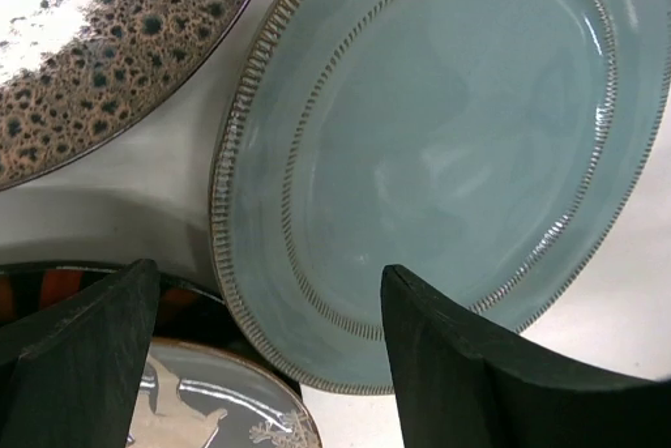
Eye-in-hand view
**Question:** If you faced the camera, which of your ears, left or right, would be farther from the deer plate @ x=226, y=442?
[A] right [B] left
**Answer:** B

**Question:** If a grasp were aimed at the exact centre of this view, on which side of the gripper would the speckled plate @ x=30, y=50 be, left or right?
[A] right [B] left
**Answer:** B

